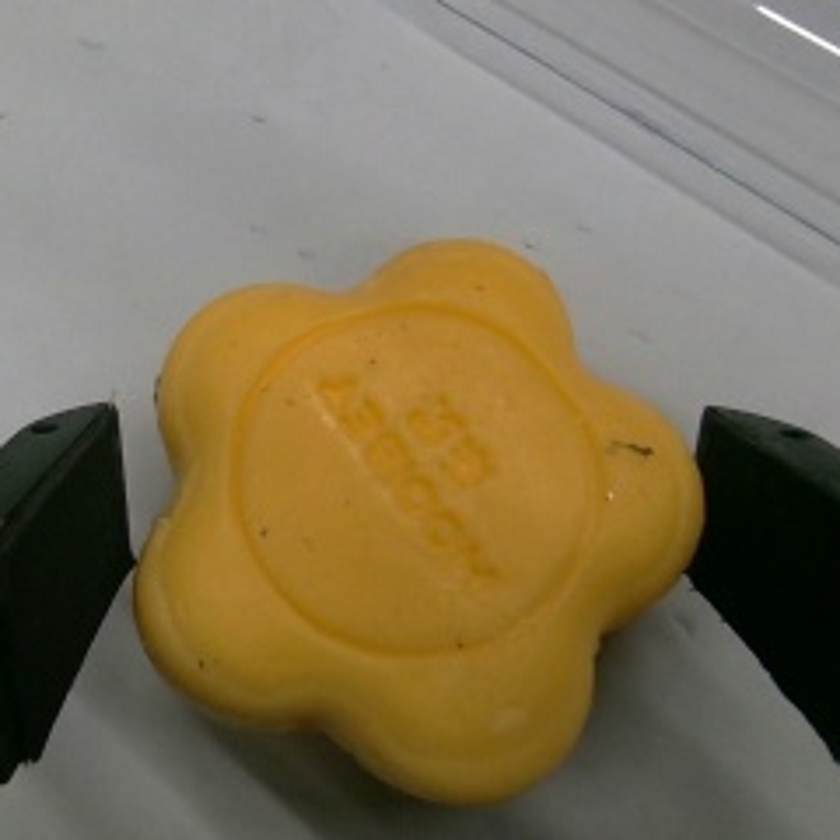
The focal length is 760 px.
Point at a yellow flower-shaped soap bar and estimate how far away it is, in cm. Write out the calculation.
Pixel: (428, 519)
Endpoints: (162, 401), (652, 599)
Apparent size = √((652 - 162)² + (599 - 401)²) = 528 px
True size ≈ 5.8 cm
Depth = focal length × true size / apparent size = 760 × 5.8 / 528 = 8.3 cm
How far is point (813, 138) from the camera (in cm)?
13.6
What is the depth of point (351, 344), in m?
0.084
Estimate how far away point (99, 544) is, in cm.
8.4
